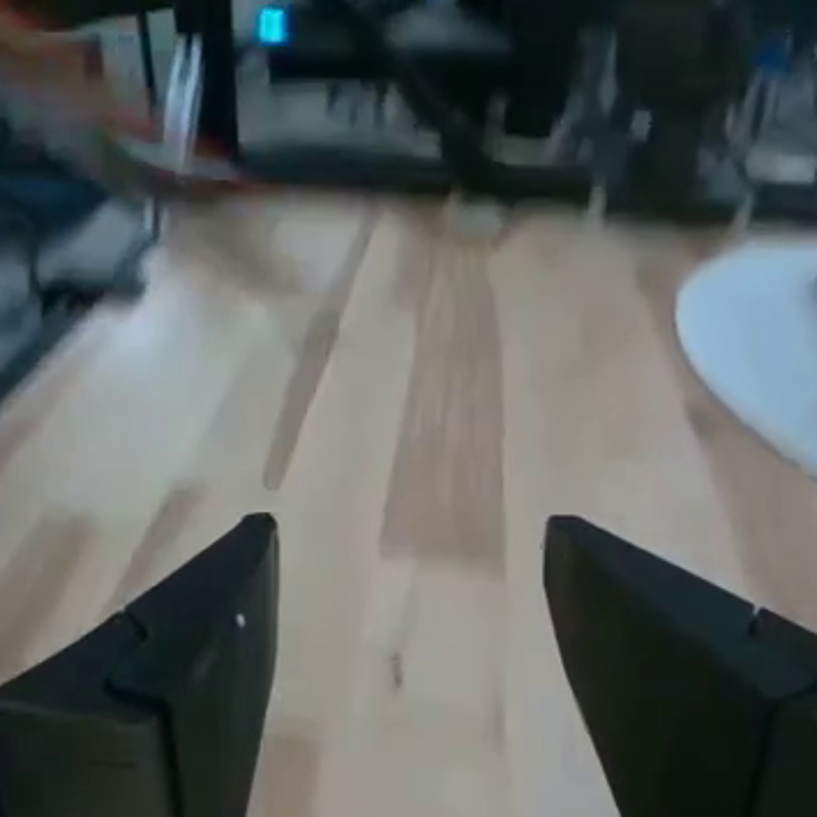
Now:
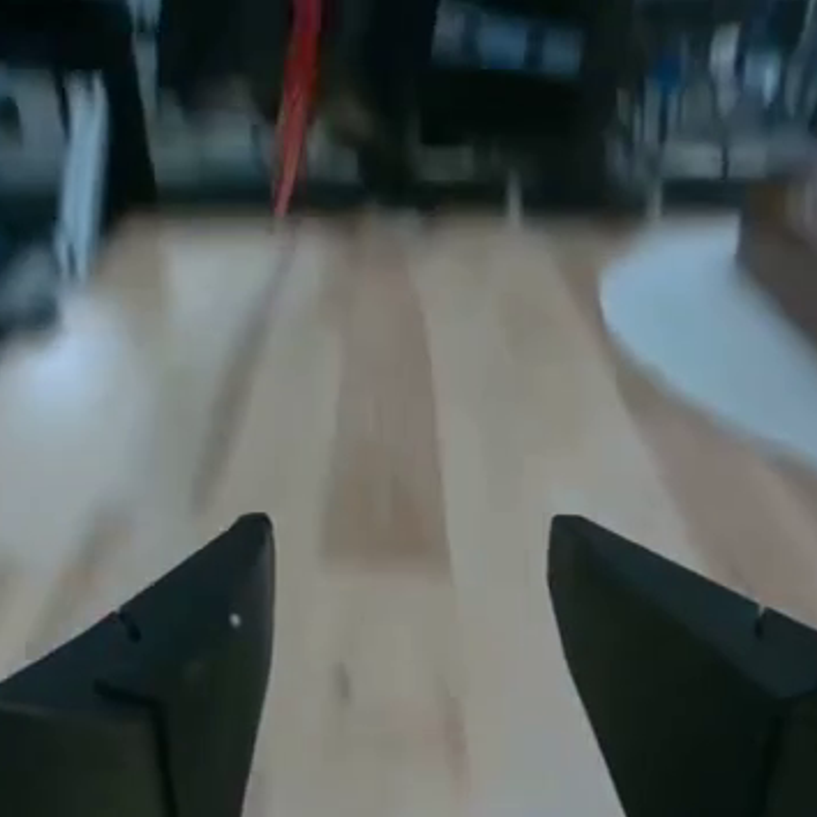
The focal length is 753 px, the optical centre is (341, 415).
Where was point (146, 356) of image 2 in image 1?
[225, 331]
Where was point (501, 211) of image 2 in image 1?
[584, 209]
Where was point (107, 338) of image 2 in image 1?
[190, 309]
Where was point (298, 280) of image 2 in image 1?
[376, 265]
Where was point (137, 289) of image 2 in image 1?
[219, 262]
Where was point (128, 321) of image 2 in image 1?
[209, 294]
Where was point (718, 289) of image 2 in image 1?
[800, 312]
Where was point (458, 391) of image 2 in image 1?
[525, 394]
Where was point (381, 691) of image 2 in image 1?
[432, 682]
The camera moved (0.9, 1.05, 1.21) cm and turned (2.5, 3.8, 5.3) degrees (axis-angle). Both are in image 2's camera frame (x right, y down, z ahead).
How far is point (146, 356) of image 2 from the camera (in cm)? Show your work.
In image 1: (225, 331)
Lens distortion: small
Without the rotation = (225, 331) rotated by (-2.5, -3.8, -5.3) degrees = (168, 377)
Parallax in x = 168 - 146 = 22 px
Pixels from centre = 168 - 341 = -173 px
Depth = (focal length · move right - pixels from centre · move ahead) / parallax = (753 · 0.9 - (-173) · 1.21) / 22 = (677.7 - (-209.33)) / 22 = 887.03 / 22 = 40.3 cm
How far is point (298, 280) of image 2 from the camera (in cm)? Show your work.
In image 1: (376, 265)
Lens distortion: small
Without the rotation = (376, 265) rotated by (-2.5, -3.8, -5.3) degrees = (314, 299)
Parallax in y = 299 - 280 = 19 px
Pixels from centre = 299 - 415 = -116 px
Depth = (focal length · move down - pixels from centre · move ahead) / parallax = (753 · 1.05 - (-116) · 1.21) / 19 = (790.65 - (-140.36)) / 19 = 931.01 / 19 = 49.0 cm
